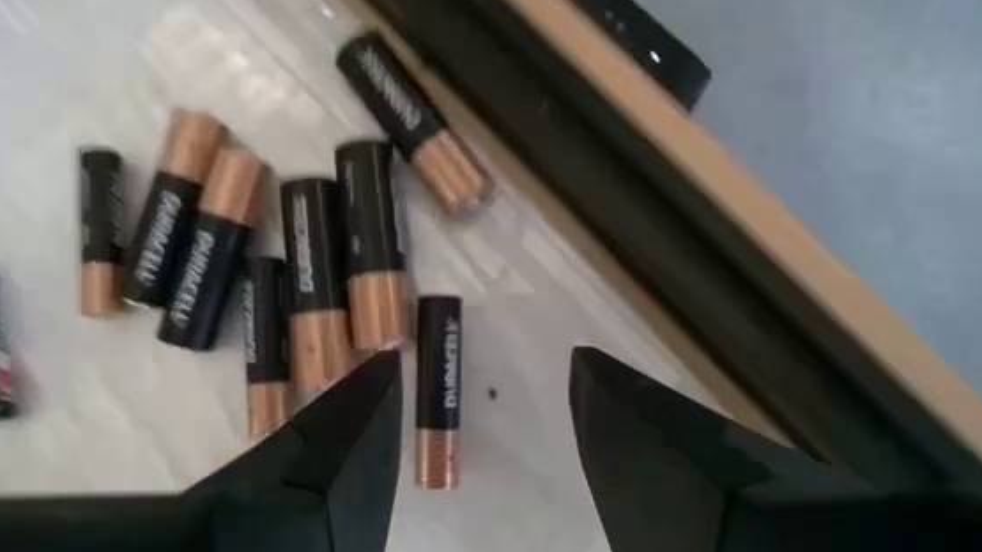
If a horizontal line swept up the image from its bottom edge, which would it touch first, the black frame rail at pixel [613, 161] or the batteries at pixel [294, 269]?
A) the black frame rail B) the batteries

B)

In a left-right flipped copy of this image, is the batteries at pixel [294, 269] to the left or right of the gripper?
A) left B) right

B)

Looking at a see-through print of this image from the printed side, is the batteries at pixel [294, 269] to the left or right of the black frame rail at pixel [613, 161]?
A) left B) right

A)

